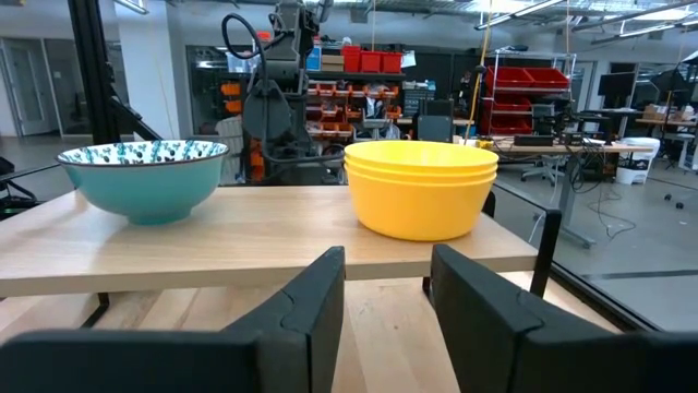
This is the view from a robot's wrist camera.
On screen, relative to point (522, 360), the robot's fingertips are higher.
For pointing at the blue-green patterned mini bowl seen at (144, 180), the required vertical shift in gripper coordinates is down.
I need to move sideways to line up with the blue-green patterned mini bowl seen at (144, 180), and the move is 162 mm left.
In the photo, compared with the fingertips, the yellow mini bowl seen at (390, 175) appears higher.
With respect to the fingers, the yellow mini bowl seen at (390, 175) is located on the right.
